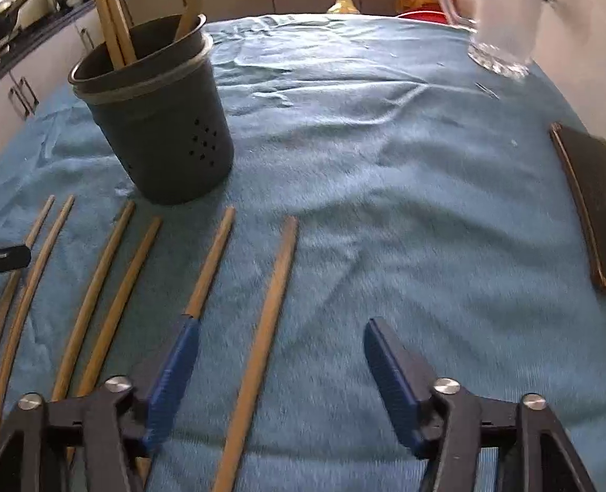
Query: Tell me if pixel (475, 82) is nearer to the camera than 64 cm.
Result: Yes.
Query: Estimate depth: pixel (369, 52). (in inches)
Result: 11.7 in.
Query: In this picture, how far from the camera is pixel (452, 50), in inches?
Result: 11.9 in.
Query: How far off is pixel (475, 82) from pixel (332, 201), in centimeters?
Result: 21.8 cm.
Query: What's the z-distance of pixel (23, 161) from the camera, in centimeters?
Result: 25.9 cm.
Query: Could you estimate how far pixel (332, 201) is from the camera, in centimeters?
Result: 18.7 cm.
